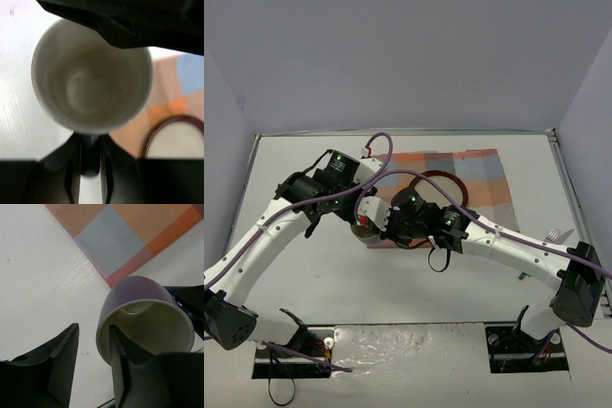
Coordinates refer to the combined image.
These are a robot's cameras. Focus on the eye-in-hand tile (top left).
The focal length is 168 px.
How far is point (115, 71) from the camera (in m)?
0.140
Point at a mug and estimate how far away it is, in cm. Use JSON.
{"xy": [92, 80], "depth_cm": 15.1}
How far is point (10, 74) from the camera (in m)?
0.294
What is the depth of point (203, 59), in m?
0.397
